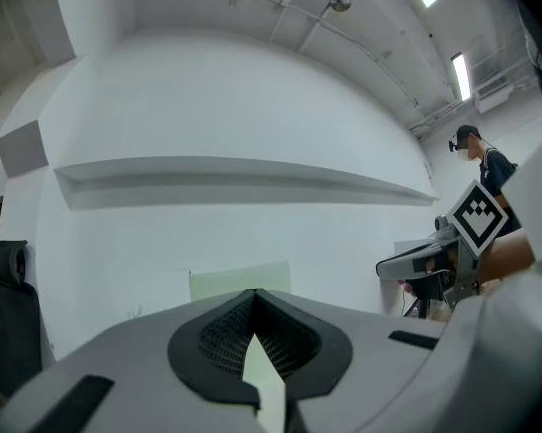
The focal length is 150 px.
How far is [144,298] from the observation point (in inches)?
17.82

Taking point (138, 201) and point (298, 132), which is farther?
point (298, 132)

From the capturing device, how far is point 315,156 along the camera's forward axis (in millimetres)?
764

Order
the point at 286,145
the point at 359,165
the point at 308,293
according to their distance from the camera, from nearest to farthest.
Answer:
the point at 286,145 < the point at 308,293 < the point at 359,165

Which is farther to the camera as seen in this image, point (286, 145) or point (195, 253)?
point (286, 145)

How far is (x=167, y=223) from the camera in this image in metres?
0.559

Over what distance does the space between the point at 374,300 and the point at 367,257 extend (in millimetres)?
371

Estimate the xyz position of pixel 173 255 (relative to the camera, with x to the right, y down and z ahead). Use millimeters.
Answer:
(-405, 168, 546)

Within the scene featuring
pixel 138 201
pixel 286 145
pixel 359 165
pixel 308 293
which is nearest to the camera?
pixel 138 201

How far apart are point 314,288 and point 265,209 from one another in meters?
0.519

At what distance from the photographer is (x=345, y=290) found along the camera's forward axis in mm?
897

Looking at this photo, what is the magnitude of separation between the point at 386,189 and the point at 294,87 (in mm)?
1260

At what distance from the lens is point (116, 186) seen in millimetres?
478

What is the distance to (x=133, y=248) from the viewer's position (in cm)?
47.5

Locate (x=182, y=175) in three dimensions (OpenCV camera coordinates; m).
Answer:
(-0.414, -0.195, 0.623)

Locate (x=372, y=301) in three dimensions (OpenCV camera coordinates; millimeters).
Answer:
(810, 662, 1006)

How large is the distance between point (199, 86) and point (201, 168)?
456 mm

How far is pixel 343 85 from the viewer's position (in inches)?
47.70

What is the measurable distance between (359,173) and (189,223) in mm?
1036

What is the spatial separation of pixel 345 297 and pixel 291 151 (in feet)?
3.104

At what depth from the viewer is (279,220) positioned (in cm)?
79.1

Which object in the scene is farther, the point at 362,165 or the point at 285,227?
the point at 362,165

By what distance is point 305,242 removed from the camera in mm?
831
